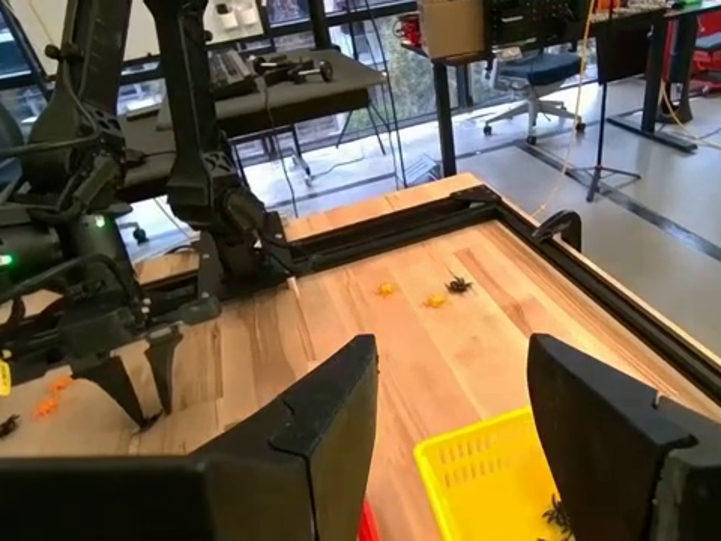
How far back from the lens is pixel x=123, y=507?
around 3.7cm
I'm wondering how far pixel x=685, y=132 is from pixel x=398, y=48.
around 197.5cm
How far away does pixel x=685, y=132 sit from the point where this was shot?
around 291.9cm
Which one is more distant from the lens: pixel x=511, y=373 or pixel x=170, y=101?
pixel x=170, y=101
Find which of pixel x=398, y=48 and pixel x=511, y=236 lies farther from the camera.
pixel x=398, y=48
